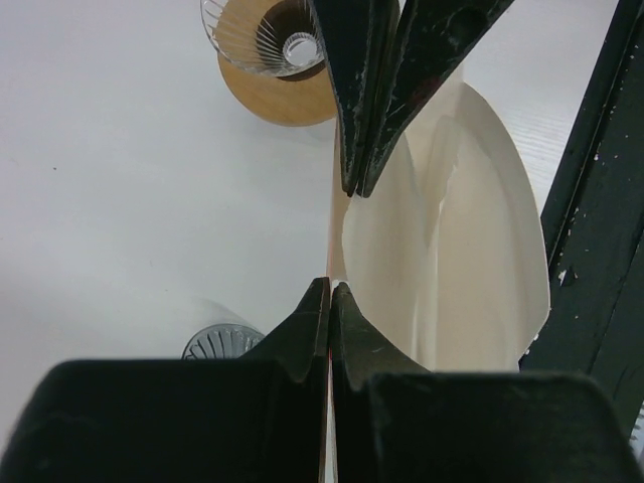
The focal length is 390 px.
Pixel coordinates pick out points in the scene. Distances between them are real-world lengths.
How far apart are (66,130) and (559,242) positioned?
0.56 m

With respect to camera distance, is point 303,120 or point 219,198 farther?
point 219,198

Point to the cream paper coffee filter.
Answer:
(473,231)

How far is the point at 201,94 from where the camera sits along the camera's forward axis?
0.44 meters

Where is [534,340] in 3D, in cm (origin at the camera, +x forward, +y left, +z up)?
(39.1, -20.8, -9.9)

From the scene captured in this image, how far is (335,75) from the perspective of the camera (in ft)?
0.34

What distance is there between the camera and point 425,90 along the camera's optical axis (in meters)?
0.10

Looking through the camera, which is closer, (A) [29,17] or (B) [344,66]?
(B) [344,66]

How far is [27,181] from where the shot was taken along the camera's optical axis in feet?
1.55

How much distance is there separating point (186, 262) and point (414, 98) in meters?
0.39

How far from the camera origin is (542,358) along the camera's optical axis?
38.9 centimetres

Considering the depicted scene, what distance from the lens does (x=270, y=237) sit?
431mm

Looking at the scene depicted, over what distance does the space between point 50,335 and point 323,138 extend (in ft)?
1.31

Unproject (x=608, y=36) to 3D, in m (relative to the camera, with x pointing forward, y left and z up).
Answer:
(0.383, -0.277, 0.202)

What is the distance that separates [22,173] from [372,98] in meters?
0.53

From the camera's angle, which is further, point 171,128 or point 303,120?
point 171,128

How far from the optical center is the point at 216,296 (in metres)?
0.44

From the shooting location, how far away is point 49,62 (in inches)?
18.43
